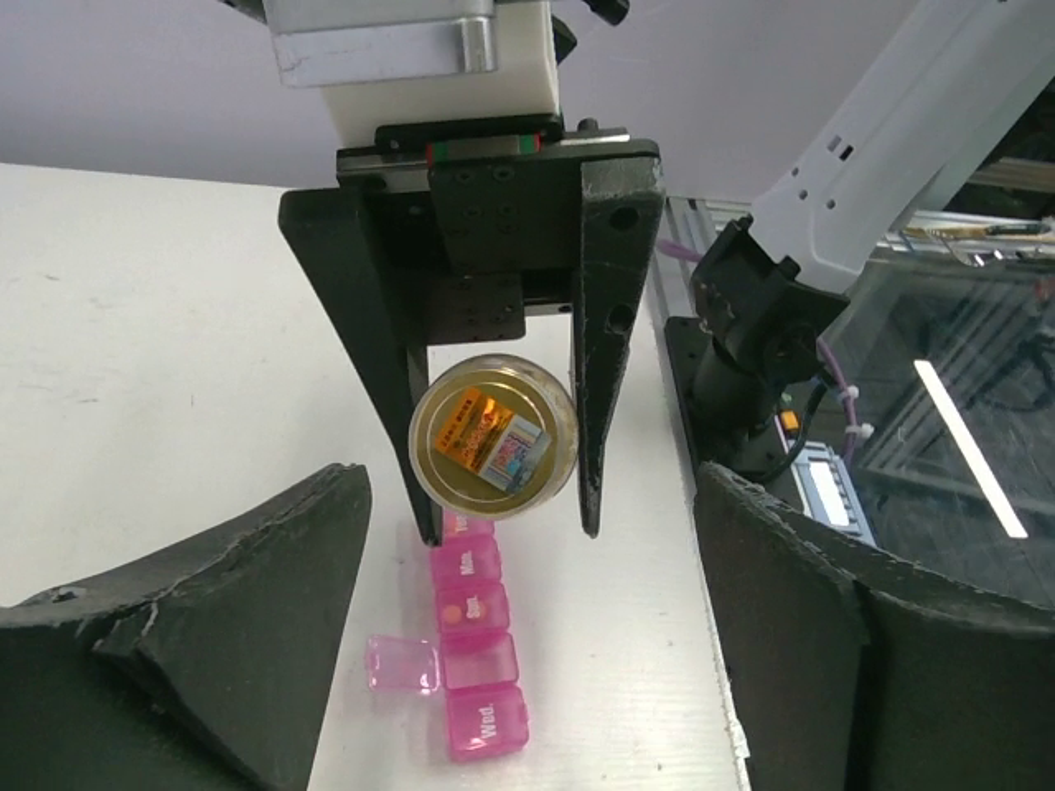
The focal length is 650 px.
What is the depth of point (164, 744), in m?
0.070
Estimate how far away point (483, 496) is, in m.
0.164
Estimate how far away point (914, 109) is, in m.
0.314
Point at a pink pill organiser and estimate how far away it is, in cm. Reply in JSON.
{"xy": [470, 663], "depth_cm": 33.1}
